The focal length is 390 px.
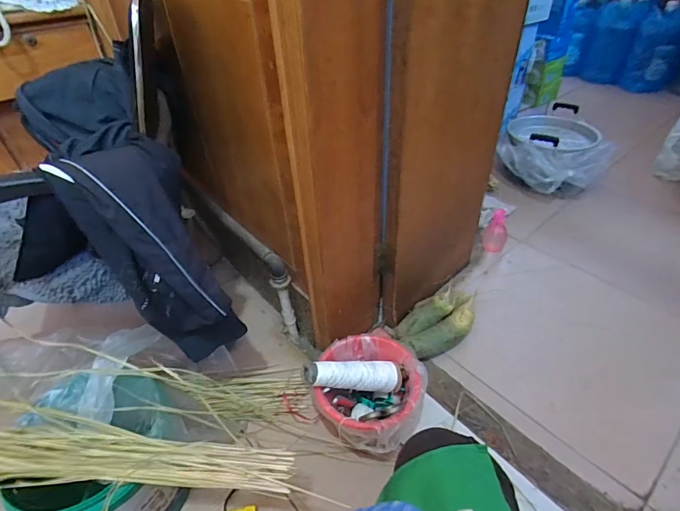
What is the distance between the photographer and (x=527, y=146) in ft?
5.12

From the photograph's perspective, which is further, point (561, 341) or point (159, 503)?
point (561, 341)

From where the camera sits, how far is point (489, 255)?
1.36m

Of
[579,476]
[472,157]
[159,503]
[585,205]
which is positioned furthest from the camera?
[585,205]

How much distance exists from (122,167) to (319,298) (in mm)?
486

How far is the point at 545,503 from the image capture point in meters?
0.79

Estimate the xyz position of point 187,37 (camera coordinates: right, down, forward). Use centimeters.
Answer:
(-34.7, -49.4, 88.5)

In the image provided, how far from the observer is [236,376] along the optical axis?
1.02 metres

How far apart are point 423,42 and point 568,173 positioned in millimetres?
1086

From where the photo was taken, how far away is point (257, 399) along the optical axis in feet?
2.96

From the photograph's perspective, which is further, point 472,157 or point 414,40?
point 472,157

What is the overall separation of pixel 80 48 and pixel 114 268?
898mm

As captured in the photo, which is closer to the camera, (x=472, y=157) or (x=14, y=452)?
(x=14, y=452)

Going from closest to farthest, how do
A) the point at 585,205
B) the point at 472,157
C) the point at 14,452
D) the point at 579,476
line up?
the point at 14,452, the point at 579,476, the point at 472,157, the point at 585,205

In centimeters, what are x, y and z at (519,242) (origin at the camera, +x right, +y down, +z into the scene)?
(66.3, -5.0, 144.3)

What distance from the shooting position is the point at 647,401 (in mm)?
915

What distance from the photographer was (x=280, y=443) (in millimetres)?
909

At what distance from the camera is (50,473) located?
0.61m

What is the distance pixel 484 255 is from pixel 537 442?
0.66 m

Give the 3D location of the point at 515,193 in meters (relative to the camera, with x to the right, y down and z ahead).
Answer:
(0.752, -0.265, 1.664)

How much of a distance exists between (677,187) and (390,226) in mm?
1553

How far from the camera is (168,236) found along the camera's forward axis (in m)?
0.69

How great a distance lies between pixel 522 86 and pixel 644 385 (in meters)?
1.57
